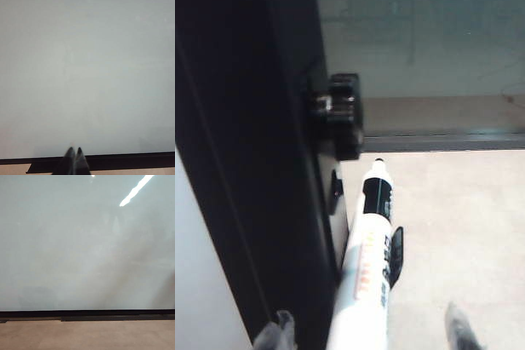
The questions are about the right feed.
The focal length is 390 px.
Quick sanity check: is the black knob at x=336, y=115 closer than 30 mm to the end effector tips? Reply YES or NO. NO.
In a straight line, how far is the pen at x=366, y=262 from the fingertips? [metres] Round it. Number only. 0.02
